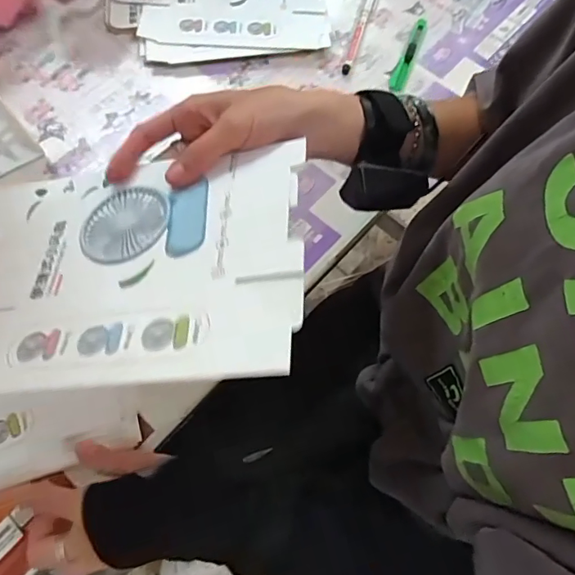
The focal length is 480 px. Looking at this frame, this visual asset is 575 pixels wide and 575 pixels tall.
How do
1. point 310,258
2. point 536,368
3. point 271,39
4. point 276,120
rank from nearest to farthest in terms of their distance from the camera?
point 536,368
point 276,120
point 310,258
point 271,39

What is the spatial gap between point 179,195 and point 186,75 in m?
0.306

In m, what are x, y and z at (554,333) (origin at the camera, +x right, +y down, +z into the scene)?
(0.141, 0.024, 0.251)

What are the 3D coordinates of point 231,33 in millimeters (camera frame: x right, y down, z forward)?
(-64, -295, 566)

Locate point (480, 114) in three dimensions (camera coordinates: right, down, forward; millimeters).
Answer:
(157, -141, 389)

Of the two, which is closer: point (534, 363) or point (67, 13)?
point (534, 363)

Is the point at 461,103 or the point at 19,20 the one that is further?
the point at 19,20

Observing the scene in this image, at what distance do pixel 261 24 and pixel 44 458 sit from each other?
0.508 meters

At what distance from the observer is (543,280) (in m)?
0.259

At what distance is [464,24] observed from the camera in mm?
586

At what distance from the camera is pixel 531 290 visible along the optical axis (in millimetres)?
268

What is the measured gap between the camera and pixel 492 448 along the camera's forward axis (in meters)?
0.314

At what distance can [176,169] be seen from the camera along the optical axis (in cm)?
32.5

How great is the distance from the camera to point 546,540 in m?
0.285

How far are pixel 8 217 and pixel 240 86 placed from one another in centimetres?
31.5

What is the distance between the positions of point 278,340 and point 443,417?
268 millimetres

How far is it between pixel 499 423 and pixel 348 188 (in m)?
0.198

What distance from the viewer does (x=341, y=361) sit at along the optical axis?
57.3 cm

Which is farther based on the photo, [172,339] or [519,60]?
[519,60]

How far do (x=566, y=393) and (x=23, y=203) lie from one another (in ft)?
1.238

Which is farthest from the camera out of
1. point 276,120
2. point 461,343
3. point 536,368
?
point 461,343

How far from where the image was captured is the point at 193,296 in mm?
278

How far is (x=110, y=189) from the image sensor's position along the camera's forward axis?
0.344 m
